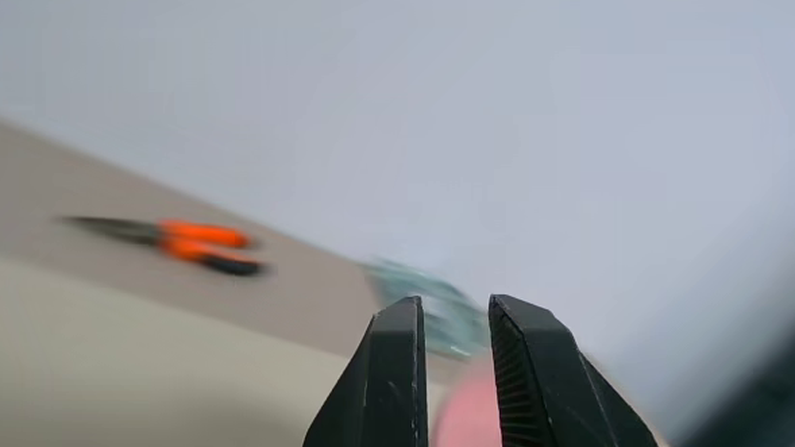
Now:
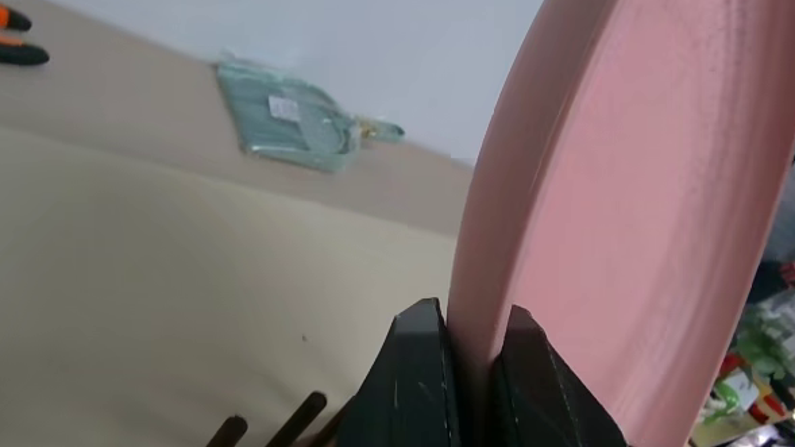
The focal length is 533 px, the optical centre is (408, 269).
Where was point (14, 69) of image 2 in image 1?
[236, 278]
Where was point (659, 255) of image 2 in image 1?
out of view
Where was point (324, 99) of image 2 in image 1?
[456, 294]
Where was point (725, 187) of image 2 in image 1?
out of view
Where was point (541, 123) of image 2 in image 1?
moved
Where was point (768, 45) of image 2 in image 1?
out of view
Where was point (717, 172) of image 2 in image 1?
out of view
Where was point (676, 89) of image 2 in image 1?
out of view
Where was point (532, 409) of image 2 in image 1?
on the gripper
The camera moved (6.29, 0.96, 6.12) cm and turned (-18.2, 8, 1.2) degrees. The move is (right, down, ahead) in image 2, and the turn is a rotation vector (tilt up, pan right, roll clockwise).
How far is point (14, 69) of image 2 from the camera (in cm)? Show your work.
Same point in image 1: (236, 278)
Lens distortion: too large to triangulate
Estimated depth ~ 38.3 cm
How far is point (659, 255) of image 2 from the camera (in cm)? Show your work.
Same point in image 1: out of view, so can't triangulate
Estimated depth ~ 19.9 cm
